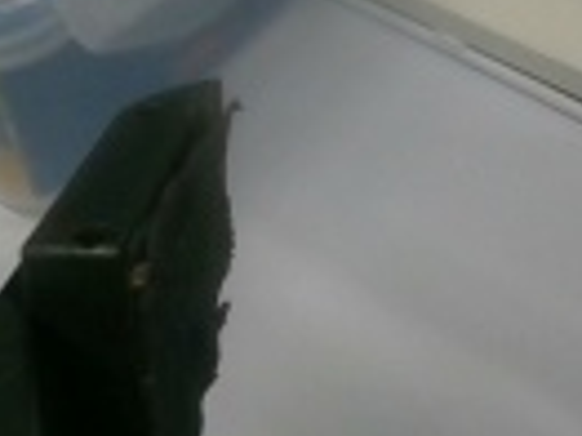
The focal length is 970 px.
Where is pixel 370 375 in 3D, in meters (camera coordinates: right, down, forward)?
(0.018, 0.034, 0.215)

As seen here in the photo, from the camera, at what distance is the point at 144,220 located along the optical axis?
2.97 inches

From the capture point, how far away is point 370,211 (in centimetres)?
24.2

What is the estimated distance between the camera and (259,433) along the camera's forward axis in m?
0.208

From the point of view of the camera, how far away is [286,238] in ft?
0.778

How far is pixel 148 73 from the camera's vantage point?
0.760 ft

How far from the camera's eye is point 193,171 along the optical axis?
0.284ft

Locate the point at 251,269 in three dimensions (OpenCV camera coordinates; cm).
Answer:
(-0.9, 1.2, 23.2)

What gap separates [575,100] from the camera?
26.0cm

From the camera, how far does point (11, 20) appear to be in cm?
18.7

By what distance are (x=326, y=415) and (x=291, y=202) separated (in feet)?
0.189

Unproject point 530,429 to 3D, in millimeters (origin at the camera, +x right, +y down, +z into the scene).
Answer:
(51, 44, 206)

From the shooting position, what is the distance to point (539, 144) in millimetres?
254
